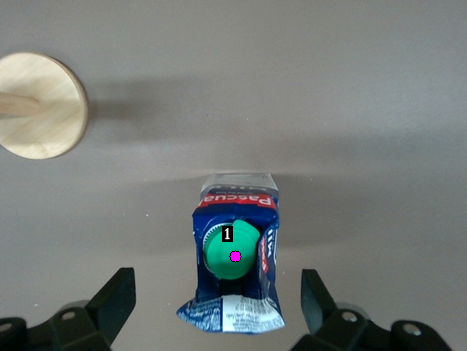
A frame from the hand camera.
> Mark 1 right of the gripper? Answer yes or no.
Yes
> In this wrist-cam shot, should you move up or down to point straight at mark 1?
Up
